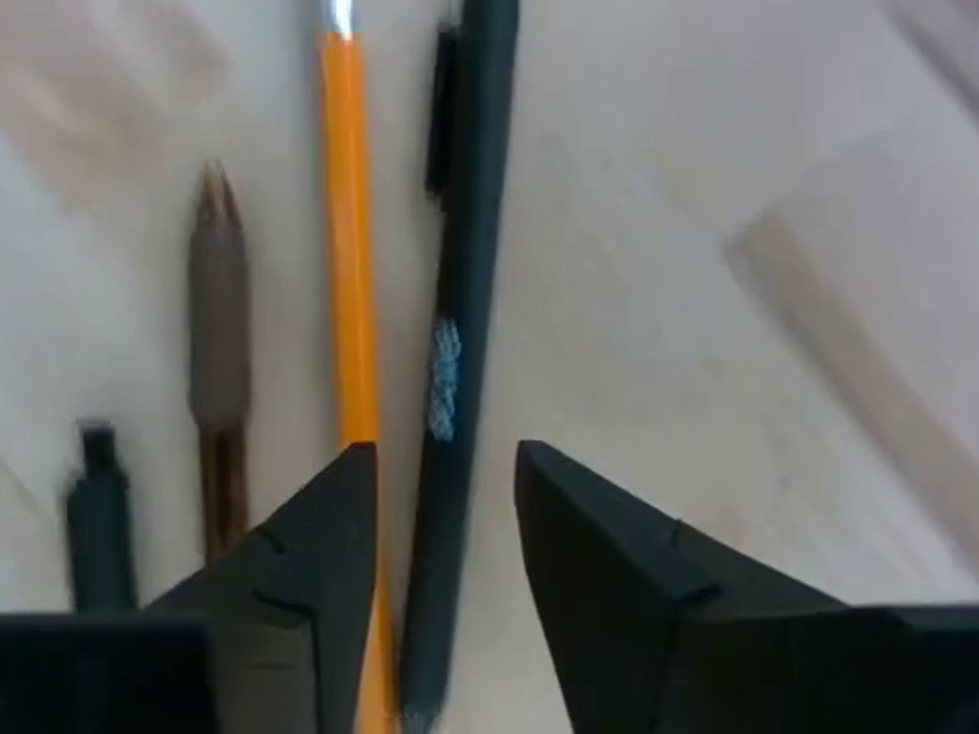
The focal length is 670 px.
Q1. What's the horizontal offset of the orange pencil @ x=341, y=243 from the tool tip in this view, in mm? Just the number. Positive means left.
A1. +21

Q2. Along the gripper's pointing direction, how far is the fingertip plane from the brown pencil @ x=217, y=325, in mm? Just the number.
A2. 22

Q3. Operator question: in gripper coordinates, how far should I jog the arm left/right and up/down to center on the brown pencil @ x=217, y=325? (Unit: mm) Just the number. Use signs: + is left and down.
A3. (+44, -20)

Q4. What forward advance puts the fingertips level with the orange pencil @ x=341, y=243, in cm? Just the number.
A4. 2.5

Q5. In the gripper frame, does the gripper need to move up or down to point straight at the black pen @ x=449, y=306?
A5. up

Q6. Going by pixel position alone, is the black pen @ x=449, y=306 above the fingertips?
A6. yes

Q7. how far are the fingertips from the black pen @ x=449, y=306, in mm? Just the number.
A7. 30

